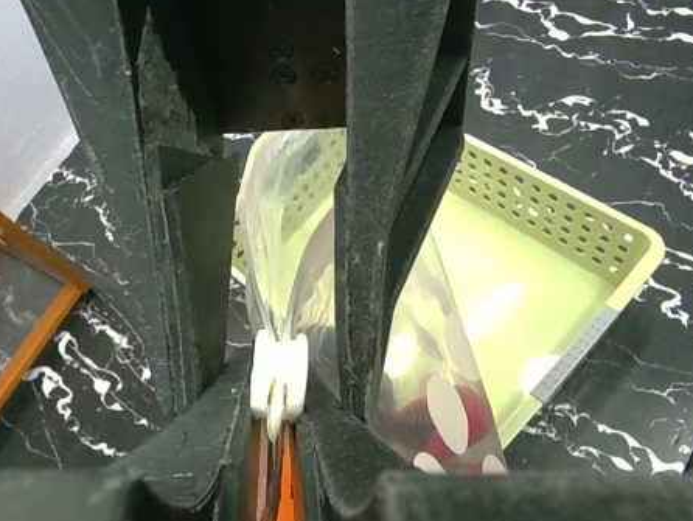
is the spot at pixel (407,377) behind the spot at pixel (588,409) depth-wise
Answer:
no
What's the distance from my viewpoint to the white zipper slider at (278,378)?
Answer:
4.6 inches
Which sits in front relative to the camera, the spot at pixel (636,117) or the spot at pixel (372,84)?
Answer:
the spot at pixel (372,84)
